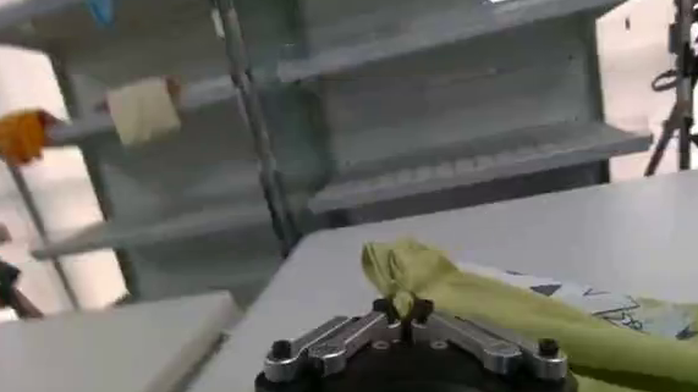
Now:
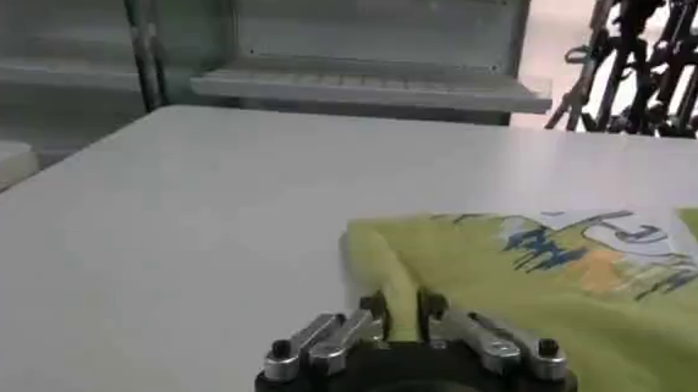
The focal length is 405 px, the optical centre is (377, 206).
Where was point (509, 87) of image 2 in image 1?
[599, 133]
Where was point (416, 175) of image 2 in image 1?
[543, 253]
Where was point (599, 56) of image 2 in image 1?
[692, 76]
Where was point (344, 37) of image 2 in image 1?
[426, 129]
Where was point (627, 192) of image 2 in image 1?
out of view
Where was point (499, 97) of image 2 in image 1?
[592, 145]
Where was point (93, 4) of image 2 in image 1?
[223, 158]
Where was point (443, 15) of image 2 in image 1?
[513, 85]
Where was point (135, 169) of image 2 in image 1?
[306, 296]
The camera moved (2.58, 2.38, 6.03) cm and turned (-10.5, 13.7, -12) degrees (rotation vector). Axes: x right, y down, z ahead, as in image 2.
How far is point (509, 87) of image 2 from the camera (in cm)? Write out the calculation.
Match in image 1: (599, 133)
Lens distortion: small
With the camera's turn undone = (599, 133) rotated by (10.5, -13.7, 12) degrees = (509, 101)
Shift in y = 101 − 87 = 14 px
Pixels from centre = 101 − 206 = -105 px
Depth = (focal length × move down − pixels from centre × move ahead) / shift = (405 × 2.38 − (-105) × 6.03) / 14 = (963.9 − (-633.15)) / 14 = 1597.05 / 14 = 114.1 cm
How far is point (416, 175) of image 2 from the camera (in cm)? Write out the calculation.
Match in image 1: (543, 253)
Lens distortion: small
With the camera's turn undone = (543, 253) rotated by (10.5, -13.7, 12) degrees = (433, 200)
Shift in y = 200 − 175 = 25 px
Pixels from centre = 200 − 206 = -6 px
Depth = (focal length × move down − pixels from centre × move ahead) / shift = (405 × 2.38 − (-6) × 6.03) / 25 = (963.9 − (-36.18)) / 25 = 1000.08 / 25 = 40.0 cm
